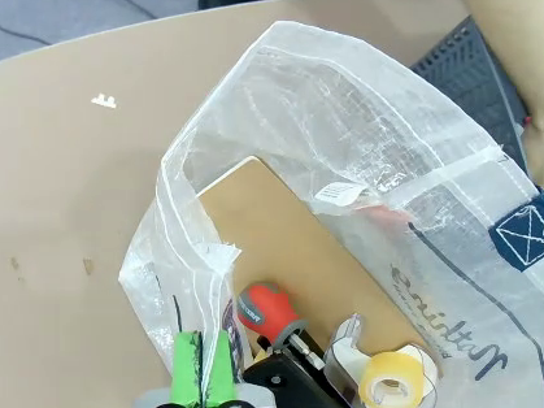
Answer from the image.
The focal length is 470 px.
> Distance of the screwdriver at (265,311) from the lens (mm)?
270 mm.
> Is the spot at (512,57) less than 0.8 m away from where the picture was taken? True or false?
True.
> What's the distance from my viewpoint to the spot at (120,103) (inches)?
14.6 in.
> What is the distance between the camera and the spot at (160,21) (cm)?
39.2 cm.
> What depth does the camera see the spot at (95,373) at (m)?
0.335 m.
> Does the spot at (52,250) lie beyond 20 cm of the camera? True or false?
True.
